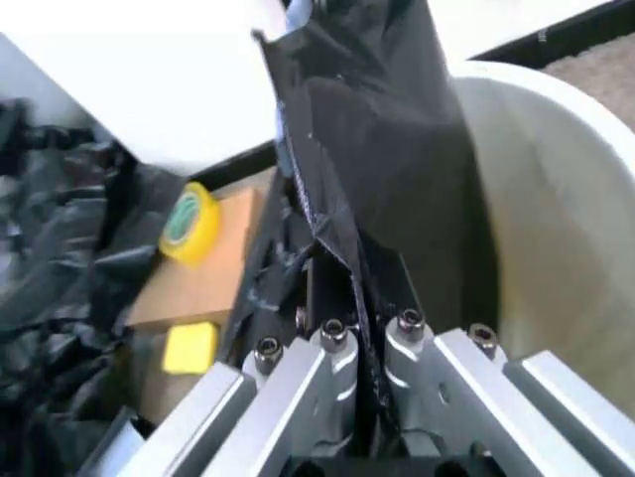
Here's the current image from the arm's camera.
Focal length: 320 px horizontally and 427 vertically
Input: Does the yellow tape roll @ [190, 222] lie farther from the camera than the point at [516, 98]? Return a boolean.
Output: true
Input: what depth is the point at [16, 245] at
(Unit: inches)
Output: approx. 27.0 inches
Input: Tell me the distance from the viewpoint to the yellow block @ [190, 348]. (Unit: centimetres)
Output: approx. 58.7 centimetres
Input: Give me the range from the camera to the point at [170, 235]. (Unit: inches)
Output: approx. 24.5 inches
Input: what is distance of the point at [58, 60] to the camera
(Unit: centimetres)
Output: approx. 56.1 centimetres
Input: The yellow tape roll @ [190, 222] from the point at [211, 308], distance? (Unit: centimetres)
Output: approx. 13.7 centimetres
